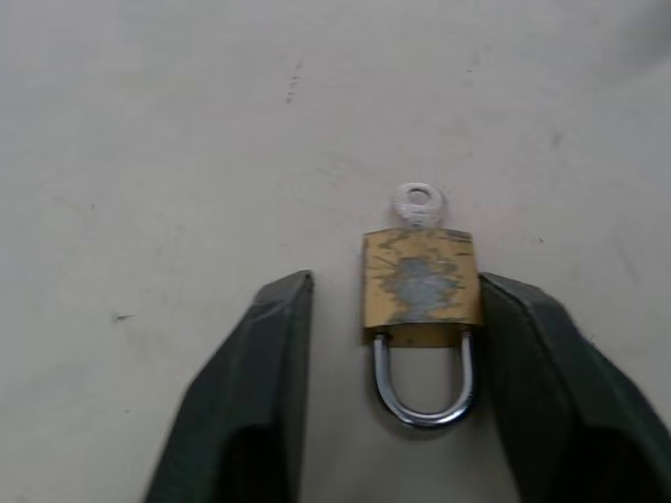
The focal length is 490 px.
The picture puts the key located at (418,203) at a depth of 4 in.
